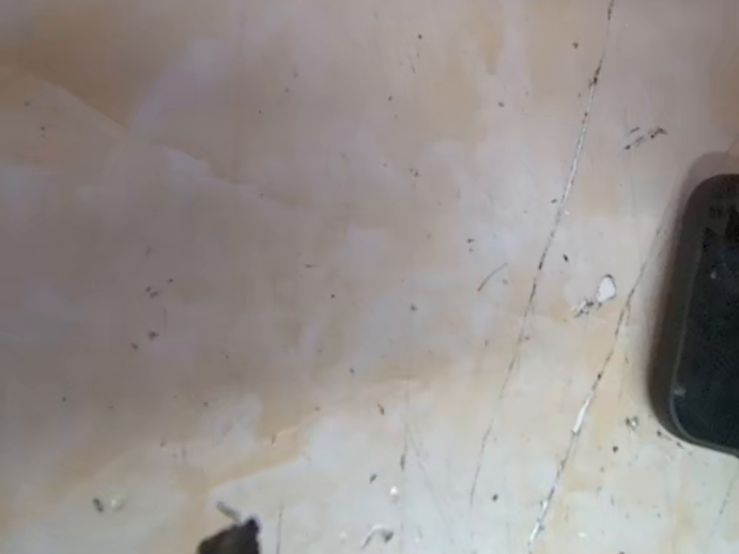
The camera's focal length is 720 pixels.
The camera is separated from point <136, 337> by 18 centimetres.
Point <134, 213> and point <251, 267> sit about 3 centimetres from each other.
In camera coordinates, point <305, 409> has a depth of 18 centimetres.
